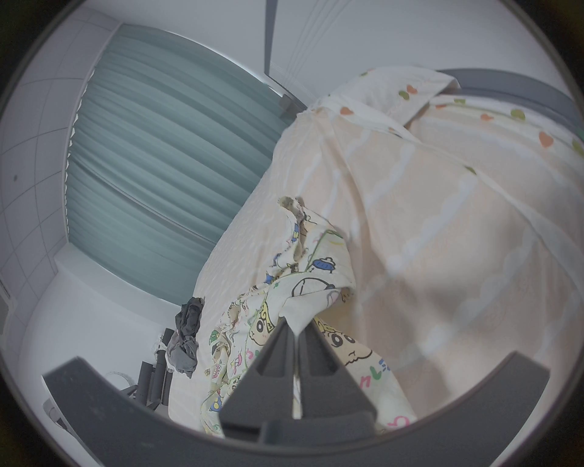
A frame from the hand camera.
The spot at pixel (301, 137) or the spot at pixel (341, 180): which one is farther away from the camera? the spot at pixel (301, 137)
I want to know how far the spot at pixel (194, 117) is from the spot at pixel (223, 183). about 701 mm
Estimate the distance between the camera and the spot at pixel (194, 117). about 1075 mm
Could you estimate how far the spot at pixel (250, 162) is from the camera? about 1426 mm
The spot at pixel (211, 125) closer than the spot at pixel (296, 133)? Return a boolean. false
Does the spot at pixel (223, 183) lie beyond 3000 mm of the camera? Return a boolean. false
